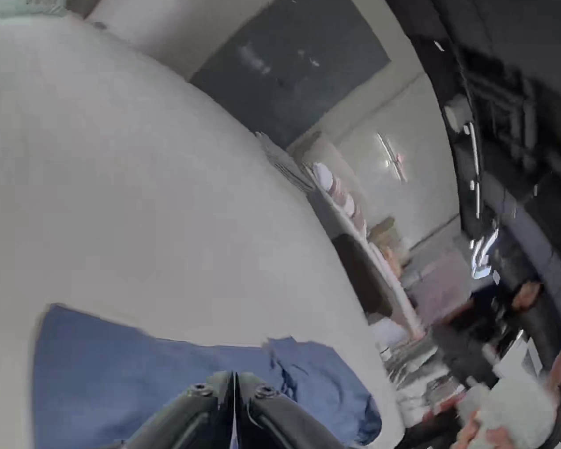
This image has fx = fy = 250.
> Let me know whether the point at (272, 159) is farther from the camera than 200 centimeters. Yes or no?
no
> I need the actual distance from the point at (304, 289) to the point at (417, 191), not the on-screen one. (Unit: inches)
182.8 inches
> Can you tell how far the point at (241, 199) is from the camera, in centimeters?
52.7 centimeters
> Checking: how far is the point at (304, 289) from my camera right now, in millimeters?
497 millimeters
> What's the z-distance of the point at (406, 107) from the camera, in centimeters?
315.3 centimeters
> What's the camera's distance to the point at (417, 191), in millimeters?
4310 millimeters
